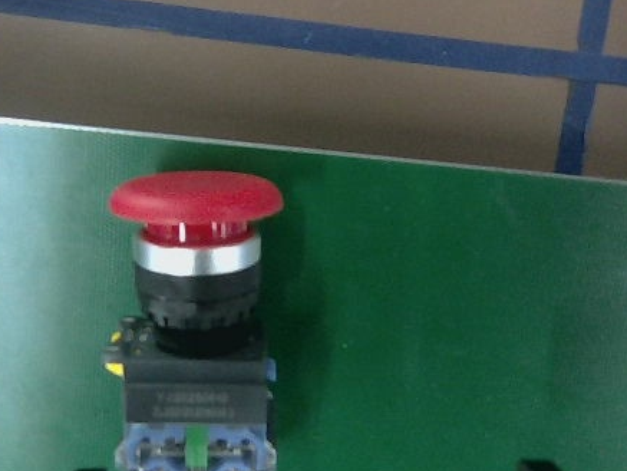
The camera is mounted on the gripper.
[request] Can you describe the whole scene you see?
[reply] A push-button switch with a wide red cap lies on a green surface, with a black body and a bluish block at its lower end. Beyond the edge of the green surface is a brown area crossed by strips of dark blue tape.
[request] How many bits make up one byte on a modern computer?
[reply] Eight bits
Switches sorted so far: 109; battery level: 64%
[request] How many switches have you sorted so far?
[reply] I have sorted 109 switches so far.
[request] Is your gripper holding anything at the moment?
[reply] No, I don't appear to be holding anything.
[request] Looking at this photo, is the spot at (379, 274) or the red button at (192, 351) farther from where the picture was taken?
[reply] The spot at (379, 274)
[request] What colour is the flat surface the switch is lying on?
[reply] The surface is green.
